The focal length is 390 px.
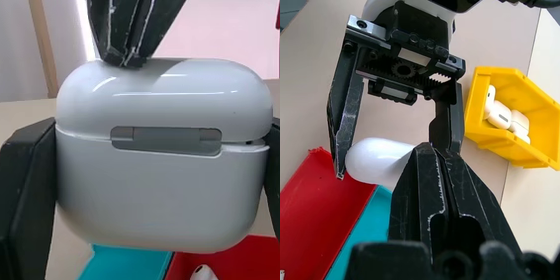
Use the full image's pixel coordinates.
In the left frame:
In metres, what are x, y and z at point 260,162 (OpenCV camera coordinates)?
(0.027, 0.005, 0.089)

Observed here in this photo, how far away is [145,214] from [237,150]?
0.025m

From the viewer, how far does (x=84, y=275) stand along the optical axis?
0.281 metres

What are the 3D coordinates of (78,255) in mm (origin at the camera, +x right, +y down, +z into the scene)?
(-48, 90, 307)

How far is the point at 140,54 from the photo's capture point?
3.42 inches

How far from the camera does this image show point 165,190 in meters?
0.088

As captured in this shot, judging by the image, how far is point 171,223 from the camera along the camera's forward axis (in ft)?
0.302

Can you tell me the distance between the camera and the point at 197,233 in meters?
0.093

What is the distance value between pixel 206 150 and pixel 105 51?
0.103 feet

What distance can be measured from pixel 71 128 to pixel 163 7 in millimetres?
34

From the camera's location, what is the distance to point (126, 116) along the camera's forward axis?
82 millimetres

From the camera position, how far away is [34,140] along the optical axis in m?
0.080

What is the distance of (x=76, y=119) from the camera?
0.084 meters

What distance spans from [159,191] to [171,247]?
0.054ft

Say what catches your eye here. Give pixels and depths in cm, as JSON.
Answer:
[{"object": "white case", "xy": [164, 178], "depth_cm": 8.7}]
